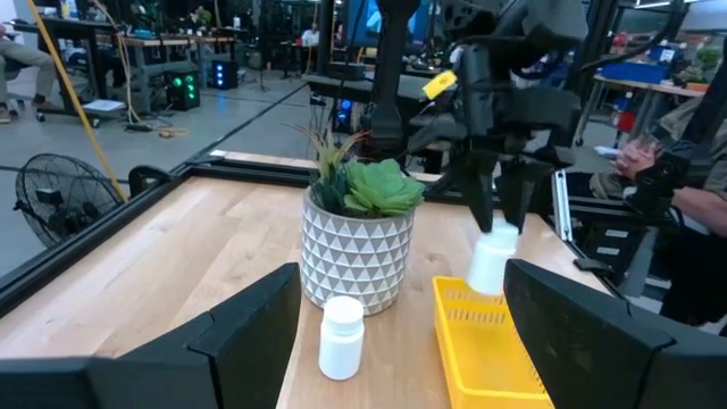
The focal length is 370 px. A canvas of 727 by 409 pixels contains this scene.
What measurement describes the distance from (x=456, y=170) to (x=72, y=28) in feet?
14.637

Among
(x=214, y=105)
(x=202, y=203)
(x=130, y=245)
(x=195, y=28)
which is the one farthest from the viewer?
(x=214, y=105)

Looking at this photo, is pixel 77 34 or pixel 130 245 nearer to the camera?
pixel 130 245

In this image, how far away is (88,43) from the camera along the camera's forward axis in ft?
11.388

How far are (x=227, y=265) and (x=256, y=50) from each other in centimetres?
494.7

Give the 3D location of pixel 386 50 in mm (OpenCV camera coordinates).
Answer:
(35, -274, 639)

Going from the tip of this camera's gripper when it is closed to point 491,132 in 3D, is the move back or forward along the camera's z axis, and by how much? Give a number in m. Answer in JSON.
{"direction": "forward", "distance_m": 0.249}

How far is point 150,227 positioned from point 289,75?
490.1 cm

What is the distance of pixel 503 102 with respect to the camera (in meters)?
0.354

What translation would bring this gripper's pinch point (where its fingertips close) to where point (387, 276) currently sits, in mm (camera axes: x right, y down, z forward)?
(14, 58, 307)

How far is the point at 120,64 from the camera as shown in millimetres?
3690

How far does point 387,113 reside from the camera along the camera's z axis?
0.675 m

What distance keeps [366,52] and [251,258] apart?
3.347 ft

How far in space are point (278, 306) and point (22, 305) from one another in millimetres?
473

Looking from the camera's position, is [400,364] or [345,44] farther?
[345,44]

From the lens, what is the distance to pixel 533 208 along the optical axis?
0.776m

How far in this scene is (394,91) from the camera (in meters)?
0.674

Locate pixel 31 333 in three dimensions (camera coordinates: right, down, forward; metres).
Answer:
(-0.333, 0.124, 0.361)

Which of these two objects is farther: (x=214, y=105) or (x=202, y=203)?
(x=214, y=105)

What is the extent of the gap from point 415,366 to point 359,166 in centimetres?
21.9

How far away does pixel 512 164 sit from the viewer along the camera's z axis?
39.0 cm

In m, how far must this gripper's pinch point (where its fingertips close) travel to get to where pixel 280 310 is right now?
0.038

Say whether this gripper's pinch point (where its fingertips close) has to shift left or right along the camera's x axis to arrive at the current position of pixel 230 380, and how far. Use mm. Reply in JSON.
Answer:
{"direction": "left", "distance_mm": 34}

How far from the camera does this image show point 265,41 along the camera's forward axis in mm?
4760

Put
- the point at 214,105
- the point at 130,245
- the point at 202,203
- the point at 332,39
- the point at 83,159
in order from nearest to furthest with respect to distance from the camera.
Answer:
1. the point at 130,245
2. the point at 202,203
3. the point at 332,39
4. the point at 83,159
5. the point at 214,105

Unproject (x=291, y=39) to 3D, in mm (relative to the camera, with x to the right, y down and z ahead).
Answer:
(-987, -2217, 4807)

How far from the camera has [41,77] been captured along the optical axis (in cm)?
336.7
